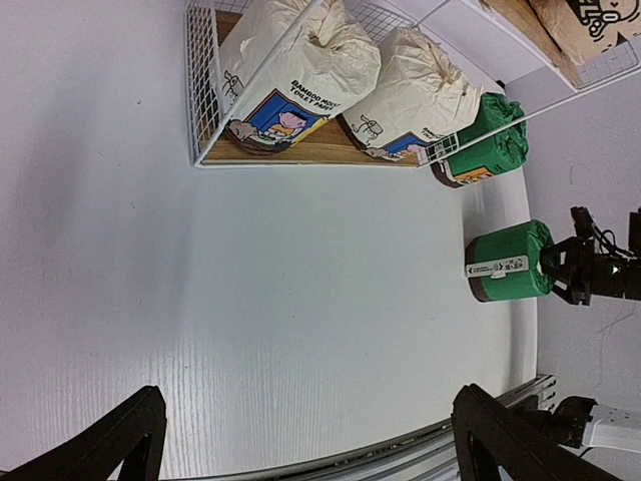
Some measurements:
The green roll at (x=524, y=239) lies roughly 42.6cm from the fingertips.
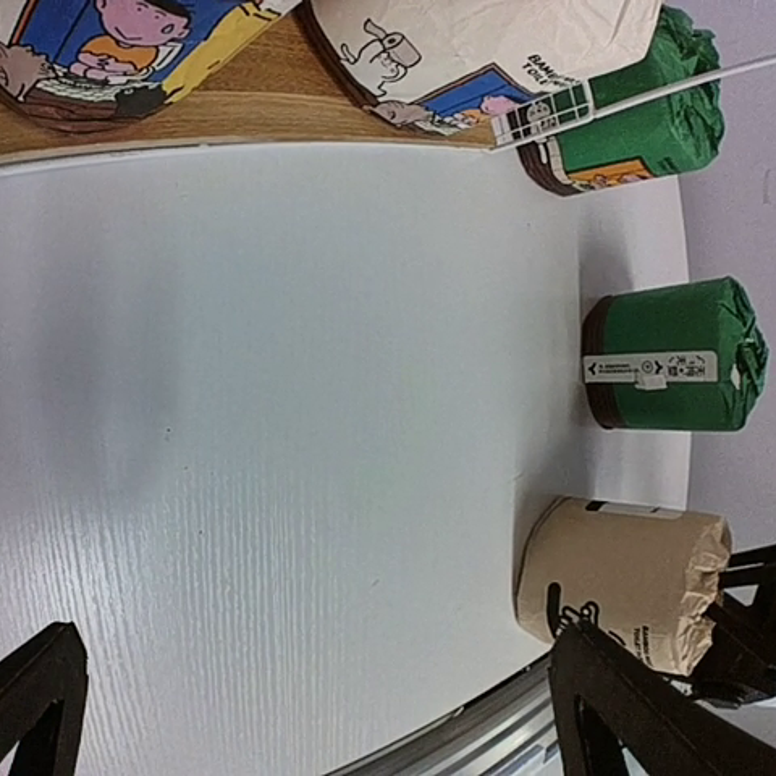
The green roll at (x=676, y=356) lies roughly 32.8cm from the fingertips.
